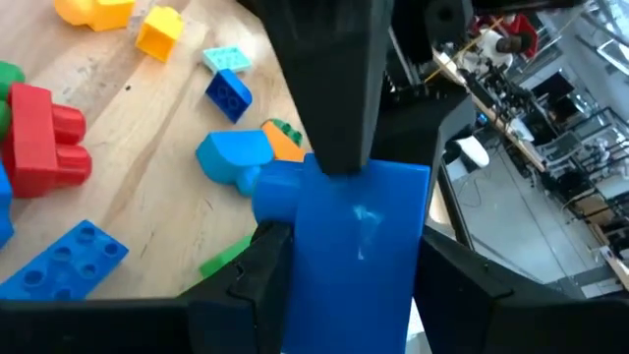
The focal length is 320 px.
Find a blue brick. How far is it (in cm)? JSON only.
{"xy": [228, 91], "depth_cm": 33.2}
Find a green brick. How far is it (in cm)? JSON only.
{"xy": [12, 74], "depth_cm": 19.6}
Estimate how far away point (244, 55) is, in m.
0.409
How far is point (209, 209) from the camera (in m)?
0.268
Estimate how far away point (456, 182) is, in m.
3.194
